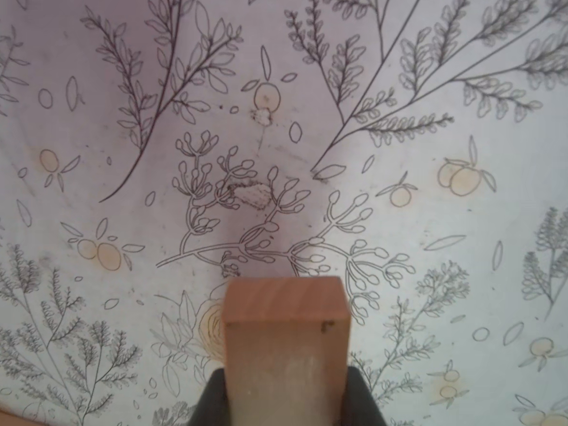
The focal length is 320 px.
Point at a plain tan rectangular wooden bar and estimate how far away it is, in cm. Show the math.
Position in the image: (285, 316)
Opposite edges: (226, 388), (344, 388)
Size in pixels = 344 − 226 = 118 px
Physical size ≈ 3.0 cm
Distance from the camera = focal length × physical size ÷ size in pixels = 320 × 3.0 ÷ 118 = 8.1 cm
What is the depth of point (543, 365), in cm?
13.1
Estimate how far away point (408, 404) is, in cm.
14.8
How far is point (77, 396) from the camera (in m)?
0.181
